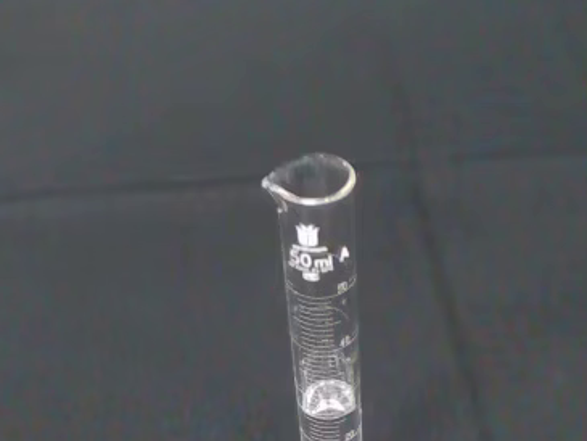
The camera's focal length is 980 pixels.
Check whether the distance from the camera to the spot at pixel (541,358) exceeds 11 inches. Yes.
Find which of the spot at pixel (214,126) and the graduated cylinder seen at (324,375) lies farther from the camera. spot at pixel (214,126)
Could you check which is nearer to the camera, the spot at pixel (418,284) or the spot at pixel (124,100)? spot at pixel (418,284)
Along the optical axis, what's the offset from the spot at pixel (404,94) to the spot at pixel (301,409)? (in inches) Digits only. -13.1
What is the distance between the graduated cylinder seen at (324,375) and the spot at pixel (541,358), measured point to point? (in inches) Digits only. 7.4
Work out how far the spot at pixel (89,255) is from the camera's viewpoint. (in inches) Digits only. 23.9
